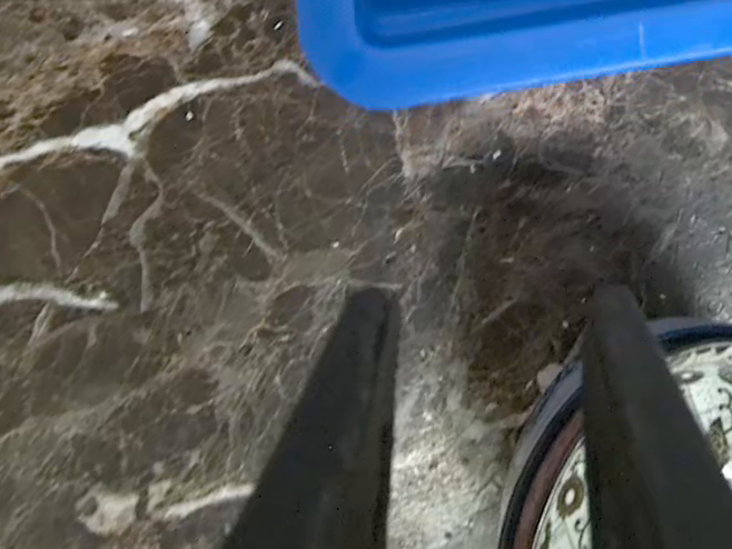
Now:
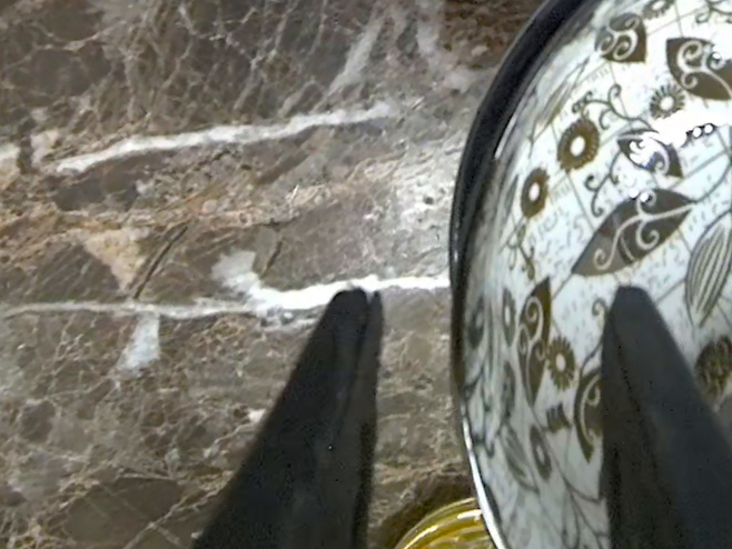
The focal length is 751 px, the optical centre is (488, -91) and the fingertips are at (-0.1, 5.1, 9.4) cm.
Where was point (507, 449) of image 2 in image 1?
out of view
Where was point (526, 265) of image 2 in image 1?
out of view
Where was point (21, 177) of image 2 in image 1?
[137, 522]
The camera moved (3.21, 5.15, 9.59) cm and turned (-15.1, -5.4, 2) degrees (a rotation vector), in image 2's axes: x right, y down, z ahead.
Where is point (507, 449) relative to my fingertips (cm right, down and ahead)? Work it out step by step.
In image 1: out of view, so can't triangulate
Depth by eye ≈ 11.7 cm
Right of the camera ≈ 0.3 cm
Down from the camera ≈ 7.9 cm
From the fingertips = (right, down, depth) - fingertips = (0.3, 7.9, 11.7) - (-0.1, 5.1, 9.4) = (0.4, 2.8, 2.3) cm
Would closing now pinch that exact spot? no
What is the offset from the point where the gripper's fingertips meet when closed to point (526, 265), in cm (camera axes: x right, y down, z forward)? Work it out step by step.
In image 1: out of view, so can't triangulate
Depth by eye ≈ 14.1 cm
Right of the camera ≈ 0.7 cm
Down from the camera ≈ 6.3 cm
From the fingertips = (right, down, depth) - fingertips = (0.7, 6.3, 14.1) - (-0.1, 5.1, 9.4) = (0.8, 1.2, 4.7) cm
Would closing now pinch that exact spot? no
